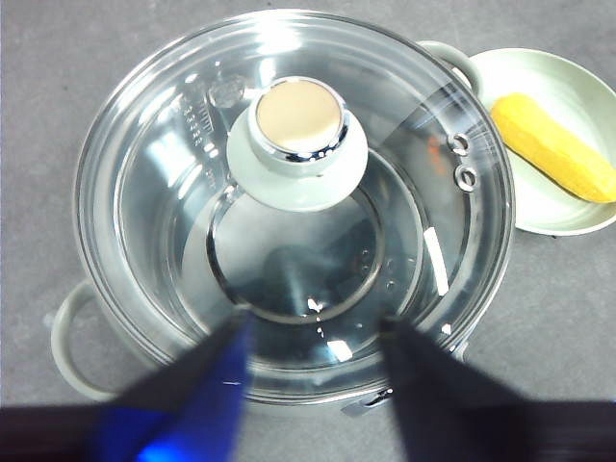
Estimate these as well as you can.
(1) Say the depth of the lid @ (x=432, y=192).
Solution: 11.6 inches
(2) Tell me whether the spot at pixel (x=401, y=239) is closer to the camera than the spot at pixel (x=451, y=99). True or false?
Solution: false
(3) Between the spot at pixel (x=410, y=79) and the spot at pixel (x=540, y=21), how much farther out is the latter?
Solution: 8.4 inches
(4) Straight-line distance, the lid @ (x=432, y=192) to the spot at pixel (x=401, y=239)?
Solution: 1.8 inches
(5) Are the camera and the spot at pixel (x=303, y=18) separated by more than 14 inches? True or false?
Solution: false
(6) please estimate depth for the spot at pixel (x=344, y=151)
Solution: 8.1 inches
(7) Can you tell how far the spot at pixel (x=312, y=251) is from the camera?
Solution: 13.0 inches
